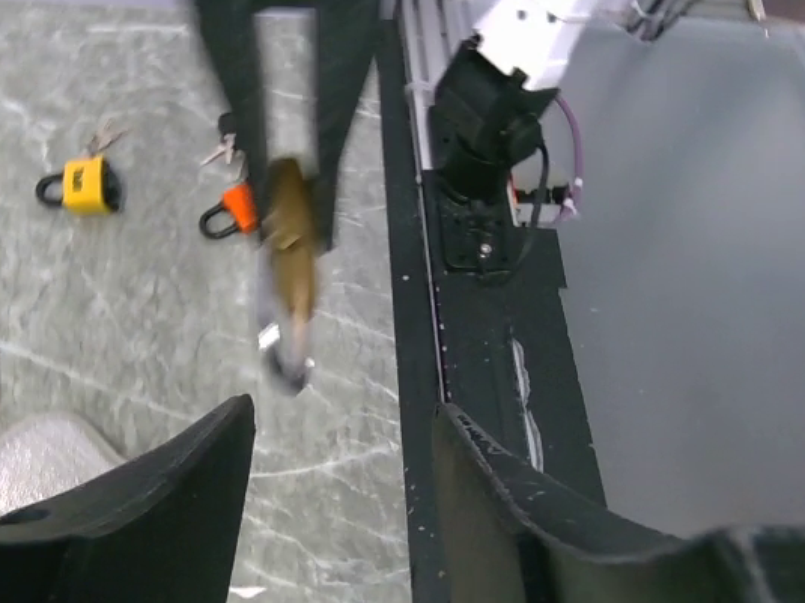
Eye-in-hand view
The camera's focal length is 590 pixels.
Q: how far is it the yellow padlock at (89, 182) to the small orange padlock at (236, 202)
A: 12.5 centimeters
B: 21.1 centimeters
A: A
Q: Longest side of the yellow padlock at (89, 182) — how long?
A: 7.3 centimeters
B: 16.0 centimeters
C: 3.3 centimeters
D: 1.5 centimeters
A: A
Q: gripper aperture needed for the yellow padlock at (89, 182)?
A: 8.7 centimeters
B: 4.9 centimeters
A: B
